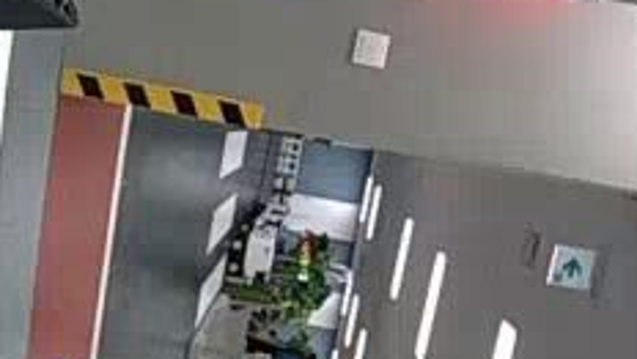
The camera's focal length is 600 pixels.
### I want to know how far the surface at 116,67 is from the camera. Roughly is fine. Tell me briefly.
2.3 m.

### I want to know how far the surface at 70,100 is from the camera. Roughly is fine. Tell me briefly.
2.6 m.

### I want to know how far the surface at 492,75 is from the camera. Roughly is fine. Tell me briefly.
2.3 m.

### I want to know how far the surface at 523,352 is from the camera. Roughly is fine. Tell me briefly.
4.1 m.

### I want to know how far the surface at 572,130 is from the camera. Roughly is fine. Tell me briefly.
2.3 m.

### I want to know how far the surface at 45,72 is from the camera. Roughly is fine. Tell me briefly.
2.2 m.

